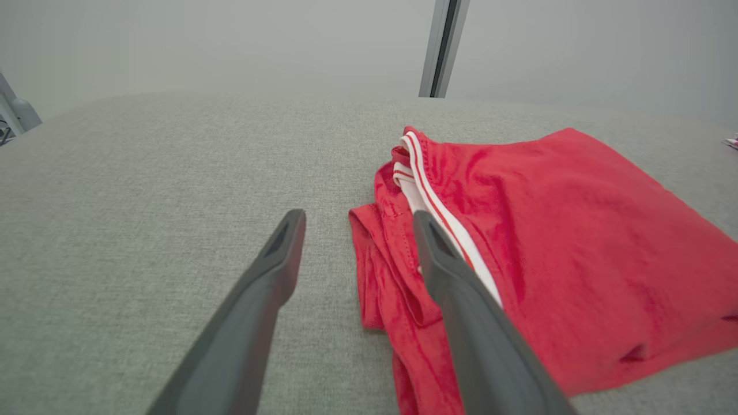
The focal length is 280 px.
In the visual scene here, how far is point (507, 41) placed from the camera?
64.4 cm

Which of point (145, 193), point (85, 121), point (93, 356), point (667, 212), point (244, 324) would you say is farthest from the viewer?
point (85, 121)

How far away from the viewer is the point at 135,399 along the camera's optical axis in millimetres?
115

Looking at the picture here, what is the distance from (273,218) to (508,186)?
0.153 meters

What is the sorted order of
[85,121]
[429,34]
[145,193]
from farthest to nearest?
[429,34], [85,121], [145,193]

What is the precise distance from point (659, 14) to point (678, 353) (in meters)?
0.871

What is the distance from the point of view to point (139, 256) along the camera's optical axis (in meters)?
0.164

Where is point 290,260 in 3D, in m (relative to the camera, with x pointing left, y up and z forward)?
(0.023, -0.019, 0.084)

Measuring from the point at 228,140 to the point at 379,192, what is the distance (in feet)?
0.561

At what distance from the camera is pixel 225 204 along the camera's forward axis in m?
0.198

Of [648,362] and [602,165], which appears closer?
[648,362]

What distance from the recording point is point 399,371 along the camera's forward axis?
12.4 cm

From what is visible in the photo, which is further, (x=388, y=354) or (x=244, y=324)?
(x=388, y=354)

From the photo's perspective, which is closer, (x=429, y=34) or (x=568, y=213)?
(x=568, y=213)

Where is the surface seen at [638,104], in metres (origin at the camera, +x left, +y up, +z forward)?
(-0.744, 0.260, 0.746)

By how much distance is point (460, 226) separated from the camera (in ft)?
0.525

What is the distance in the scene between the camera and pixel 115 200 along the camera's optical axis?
199 millimetres

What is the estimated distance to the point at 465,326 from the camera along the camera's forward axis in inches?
2.57

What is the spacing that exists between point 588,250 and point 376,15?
2.016 feet

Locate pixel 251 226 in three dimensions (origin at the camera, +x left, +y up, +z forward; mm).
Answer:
(76, -18, 184)

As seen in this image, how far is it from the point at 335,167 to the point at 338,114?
0.373ft

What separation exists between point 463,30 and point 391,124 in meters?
0.474

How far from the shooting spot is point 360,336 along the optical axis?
0.453 feet
